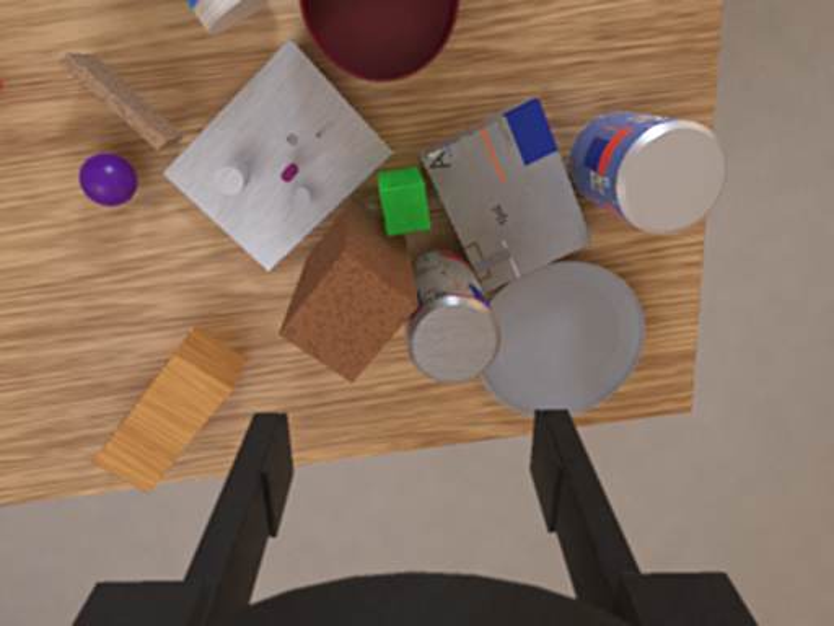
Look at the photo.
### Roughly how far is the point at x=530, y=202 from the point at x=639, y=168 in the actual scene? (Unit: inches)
4 in

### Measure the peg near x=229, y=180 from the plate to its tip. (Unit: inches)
1 in

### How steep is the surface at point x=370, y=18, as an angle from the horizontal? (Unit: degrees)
0 degrees

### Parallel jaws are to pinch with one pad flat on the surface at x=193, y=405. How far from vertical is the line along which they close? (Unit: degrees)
0 degrees

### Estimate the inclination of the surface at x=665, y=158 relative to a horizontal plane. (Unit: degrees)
0 degrees

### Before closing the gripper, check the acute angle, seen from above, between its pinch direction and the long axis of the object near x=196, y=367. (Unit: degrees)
50 degrees

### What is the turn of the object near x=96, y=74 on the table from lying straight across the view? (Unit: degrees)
46 degrees

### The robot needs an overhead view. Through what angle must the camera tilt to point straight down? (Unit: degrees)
22 degrees

